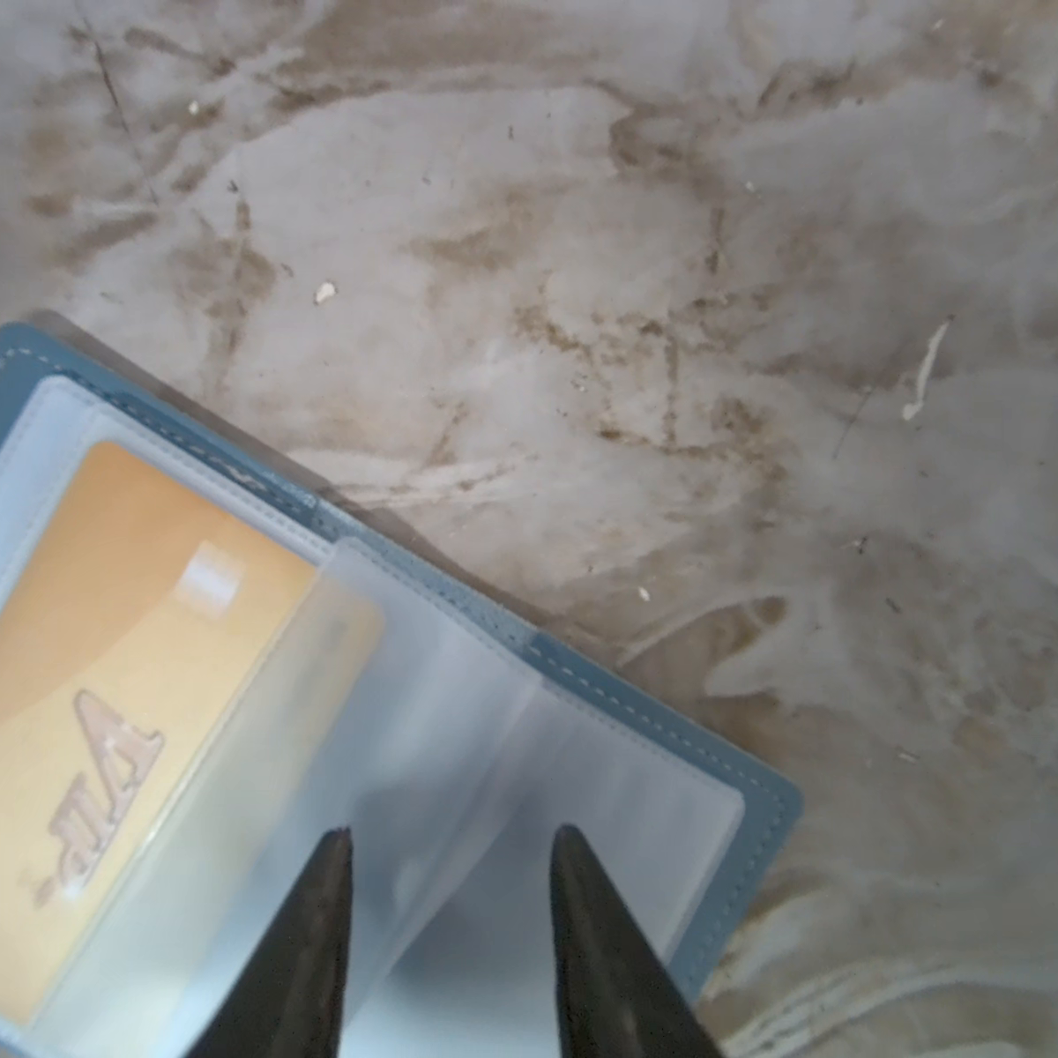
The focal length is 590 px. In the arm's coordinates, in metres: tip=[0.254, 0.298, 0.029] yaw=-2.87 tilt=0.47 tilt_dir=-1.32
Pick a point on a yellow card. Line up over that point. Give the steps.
Yellow card: at (152, 600)
Spot straight below the gripper: (446, 831)
Offset right in the picture ≈ -0.048 m
Offset up in the picture ≈ 0.038 m
Picture right, in the arm's axes = (cos(yaw), sin(yaw)) = (cos(-2.87), sin(-2.87)) = (-0.963, -0.268)
Picture up, in the arm's axes = (-sin(yaw), cos(yaw)) = (0.268, -0.963)
Move = offset right · picture right + offset up · picture up = -0.048 · (-0.963, -0.268) + 0.038 · (0.268, -0.963) = (0.056, -0.024) m
Goal = tip + move = (0.254, 0.298) + (0.056, -0.024) = (0.310, 0.274) m
Distance to move = √(0.056² + (-0.024)²) = 0.061 m
Lined up before the move (within 0.02 m)? 0.061 ≥ 0.02, so no
